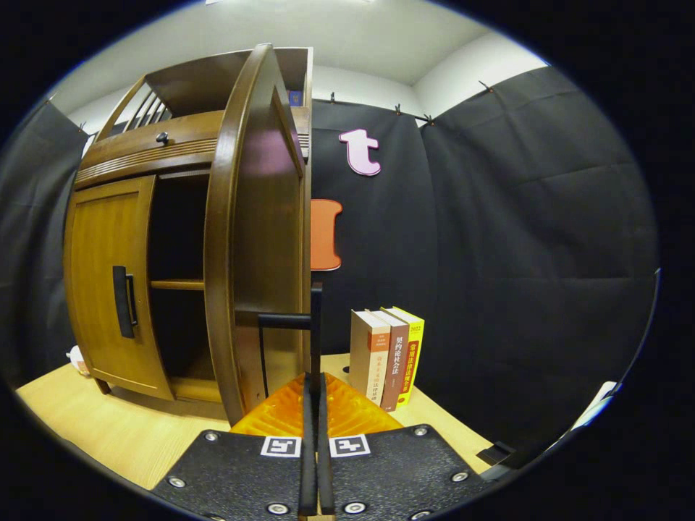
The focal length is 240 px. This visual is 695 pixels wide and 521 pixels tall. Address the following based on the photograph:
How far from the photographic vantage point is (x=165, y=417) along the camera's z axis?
310mm

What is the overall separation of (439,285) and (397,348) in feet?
2.370

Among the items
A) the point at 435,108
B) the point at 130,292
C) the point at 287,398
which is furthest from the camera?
the point at 435,108

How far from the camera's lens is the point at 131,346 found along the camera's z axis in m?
0.279

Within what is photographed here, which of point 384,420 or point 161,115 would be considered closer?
point 384,420

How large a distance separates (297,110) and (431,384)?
1379 millimetres

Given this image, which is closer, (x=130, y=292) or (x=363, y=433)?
(x=363, y=433)

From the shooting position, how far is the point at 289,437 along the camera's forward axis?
0.060m

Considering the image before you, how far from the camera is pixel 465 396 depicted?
81.1 centimetres

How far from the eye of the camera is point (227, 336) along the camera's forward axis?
0.340 ft

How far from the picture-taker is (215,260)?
103mm

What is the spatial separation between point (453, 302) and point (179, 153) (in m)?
1.173

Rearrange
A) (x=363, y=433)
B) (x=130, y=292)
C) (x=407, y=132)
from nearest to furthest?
(x=363, y=433) < (x=130, y=292) < (x=407, y=132)

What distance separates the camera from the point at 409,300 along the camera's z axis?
105.7 cm

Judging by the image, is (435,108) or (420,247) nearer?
(420,247)

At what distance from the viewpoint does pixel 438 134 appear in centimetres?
109.6

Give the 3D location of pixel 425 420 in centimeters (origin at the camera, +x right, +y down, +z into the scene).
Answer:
(21.8, 44.6, 42.5)

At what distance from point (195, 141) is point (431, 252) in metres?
1.061

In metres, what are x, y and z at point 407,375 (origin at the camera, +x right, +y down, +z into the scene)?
(0.159, 0.317, 0.497)

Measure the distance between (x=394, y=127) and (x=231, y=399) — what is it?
1.423 m

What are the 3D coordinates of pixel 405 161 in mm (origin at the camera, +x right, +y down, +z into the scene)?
(322, -584, 1086)

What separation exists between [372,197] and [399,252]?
307 millimetres

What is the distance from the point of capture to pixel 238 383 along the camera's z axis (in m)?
0.104
